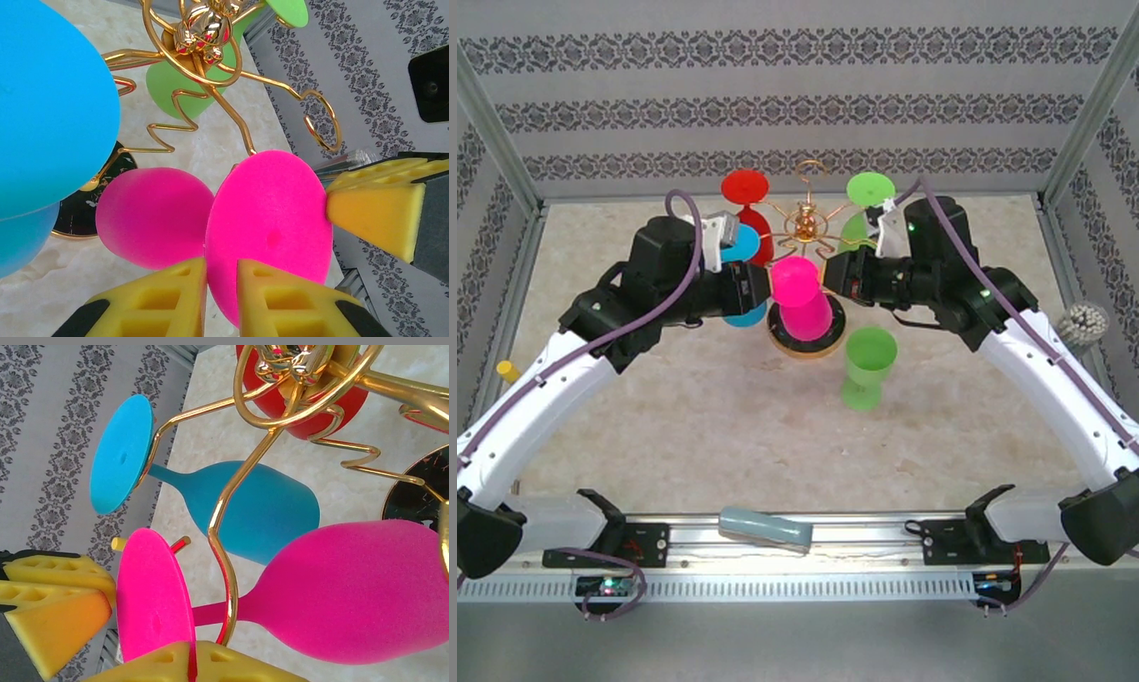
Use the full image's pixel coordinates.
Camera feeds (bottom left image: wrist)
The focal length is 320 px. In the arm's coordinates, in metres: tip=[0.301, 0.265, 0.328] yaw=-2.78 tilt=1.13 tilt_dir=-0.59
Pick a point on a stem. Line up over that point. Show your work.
Stem: at (215, 610)
Going straight down, the gripper lands at: (335, 657)
Gap right in the image ≈ -0.023 m
Gap up in the image ≈ 0.019 m
Image right, in the arm's axes = (cos(yaw), sin(yaw)) = (cos(-2.78), sin(-2.78)) = (-0.935, -0.354)
Image up, in the arm's axes = (-sin(yaw), cos(yaw)) = (0.354, -0.935)
Move = gap right * image right + gap up * image up = -0.023 * (-0.935, -0.354) + 0.019 * (0.354, -0.935) = (0.028, -0.010) m
Target = tip + move = (0.301, 0.265) + (0.028, -0.010) = (0.329, 0.255) m
Distance to move = sqrt(0.028^2 + (-0.010)^2) = 0.030 m
Lined up before the move (within 0.02 m)? 0.030 >= 0.02, so no
